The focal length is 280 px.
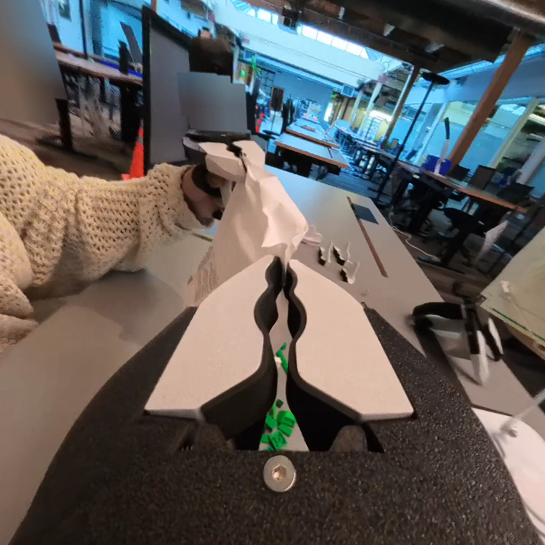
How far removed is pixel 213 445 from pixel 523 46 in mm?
6016

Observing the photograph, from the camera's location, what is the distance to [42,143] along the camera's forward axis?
115.37 inches

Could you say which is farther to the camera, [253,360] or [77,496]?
[253,360]

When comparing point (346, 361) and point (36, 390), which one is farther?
point (36, 390)

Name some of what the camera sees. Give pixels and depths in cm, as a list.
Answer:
- bag [259, 224]: 16.3 cm

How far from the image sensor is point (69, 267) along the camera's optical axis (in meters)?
0.419

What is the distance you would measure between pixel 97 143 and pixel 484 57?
18.464 ft

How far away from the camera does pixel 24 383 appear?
286mm

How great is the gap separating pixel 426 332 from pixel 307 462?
59.8cm

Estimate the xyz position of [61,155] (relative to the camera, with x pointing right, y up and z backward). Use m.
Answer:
(-2.041, 1.140, -2.838)

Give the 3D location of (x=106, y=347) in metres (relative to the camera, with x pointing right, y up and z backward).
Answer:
(-0.201, -0.092, -0.343)

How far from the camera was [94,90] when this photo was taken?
11.427 ft

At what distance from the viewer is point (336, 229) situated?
40.79 inches

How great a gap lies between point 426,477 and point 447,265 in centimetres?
370.3

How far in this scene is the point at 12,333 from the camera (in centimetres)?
33.6

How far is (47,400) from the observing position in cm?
27.6

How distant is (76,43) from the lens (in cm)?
515.5
